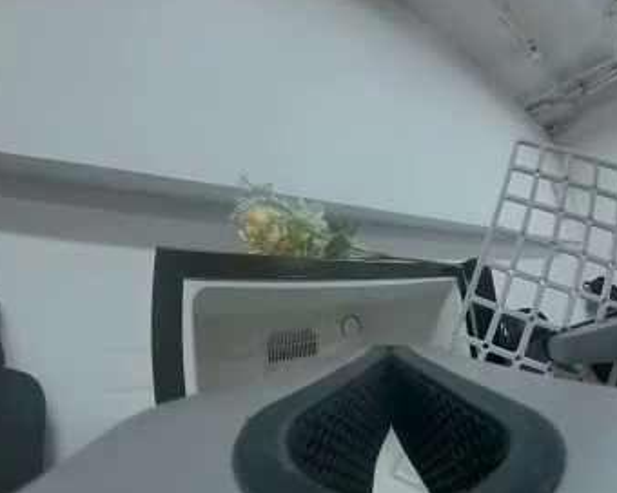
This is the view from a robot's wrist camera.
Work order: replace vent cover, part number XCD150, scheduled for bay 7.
For point x=396, y=62 and point x=296, y=82, which is farther from the camera?

point x=396, y=62

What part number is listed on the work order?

The part number listed is XCD150.

Verify: the point @ x=303, y=318 has smaller depth from the camera than point x=418, y=243.

yep

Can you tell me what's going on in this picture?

A gripper with dark, textured fingers points toward an open, white-lined box-like compartment with a dark frame, with flowers on top and a pale grid panel to the right.

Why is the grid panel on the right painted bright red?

It's not red; it's white or light grey.

Can you see whether point x=273, y=209 or point x=363, y=156 is farther from the camera?

point x=363, y=156

